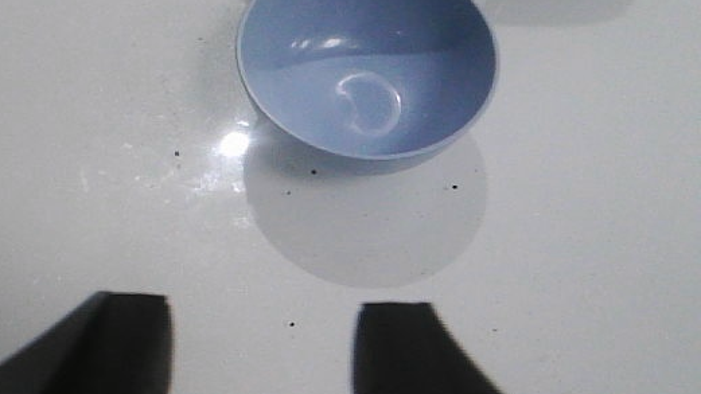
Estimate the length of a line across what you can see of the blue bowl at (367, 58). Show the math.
True span ≈ 13.2 cm
Edges: (245, 15), (488, 96)
Span in pixels = √((488 − 245)² + (96 − 15)²) = 256 px
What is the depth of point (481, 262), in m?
0.347
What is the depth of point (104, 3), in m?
0.425
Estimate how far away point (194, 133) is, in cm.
38.1
